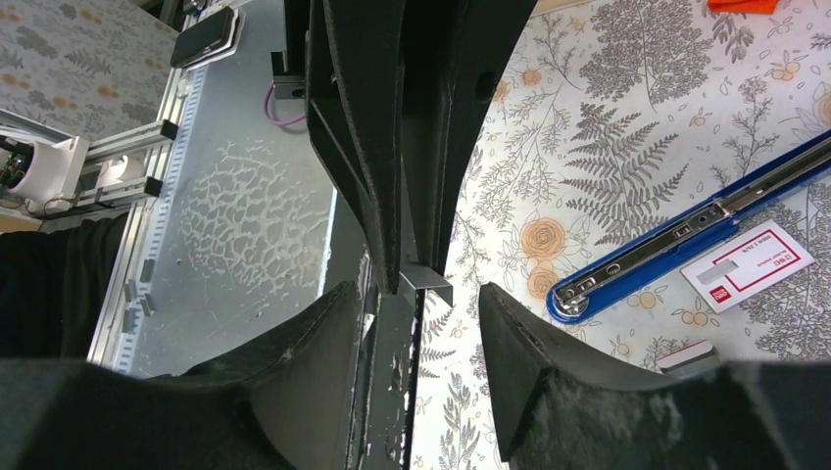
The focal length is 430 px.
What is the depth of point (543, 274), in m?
0.373
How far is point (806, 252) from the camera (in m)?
0.282
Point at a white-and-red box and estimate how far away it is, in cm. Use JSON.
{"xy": [762, 255], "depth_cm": 29.3}
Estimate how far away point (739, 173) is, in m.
0.324
